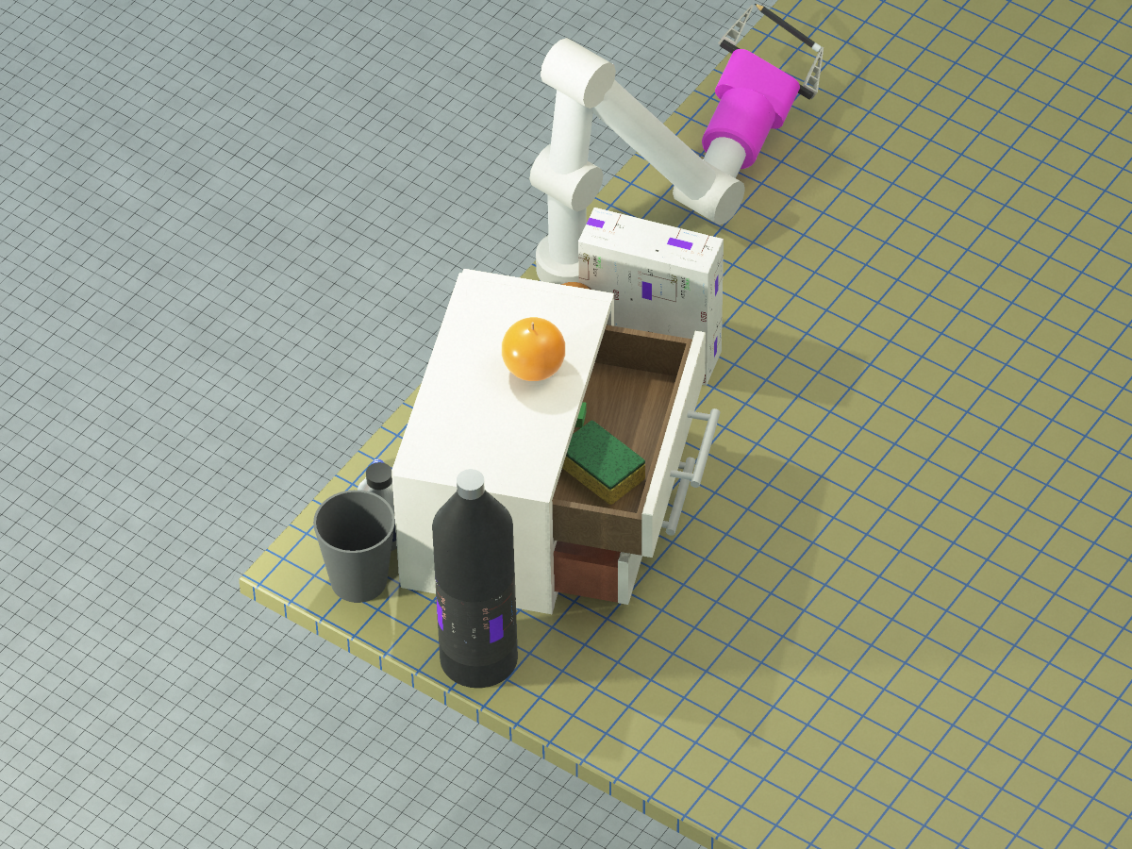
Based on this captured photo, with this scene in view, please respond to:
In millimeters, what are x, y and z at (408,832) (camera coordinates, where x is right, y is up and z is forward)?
(-207, -537, 5759)

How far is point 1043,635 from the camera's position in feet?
16.190

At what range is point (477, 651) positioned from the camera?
484.6 centimetres

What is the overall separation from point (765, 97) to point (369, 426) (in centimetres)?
109.5

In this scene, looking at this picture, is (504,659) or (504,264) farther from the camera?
(504,264)

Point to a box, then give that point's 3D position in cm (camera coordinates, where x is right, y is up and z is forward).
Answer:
(657, 276), at (10.5, 17.1, 507.0)

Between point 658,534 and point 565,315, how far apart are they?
0.286 meters

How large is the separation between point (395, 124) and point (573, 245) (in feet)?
4.631

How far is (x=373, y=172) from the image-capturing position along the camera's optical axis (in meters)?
6.546

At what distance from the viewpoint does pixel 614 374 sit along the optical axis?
16.579ft

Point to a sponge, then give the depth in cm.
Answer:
[603,462], 492.3 cm

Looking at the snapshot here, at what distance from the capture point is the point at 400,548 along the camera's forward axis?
493.8 cm

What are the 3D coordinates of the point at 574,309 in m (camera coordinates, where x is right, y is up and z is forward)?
(0.010, 0.131, 5.000)

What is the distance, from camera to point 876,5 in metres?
5.602

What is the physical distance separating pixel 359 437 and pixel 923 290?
1.189m

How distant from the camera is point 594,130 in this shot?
259.67 inches

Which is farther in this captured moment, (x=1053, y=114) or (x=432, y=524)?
(x=1053, y=114)

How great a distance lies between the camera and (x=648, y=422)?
16.423 ft

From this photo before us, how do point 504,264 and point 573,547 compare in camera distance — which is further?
point 504,264
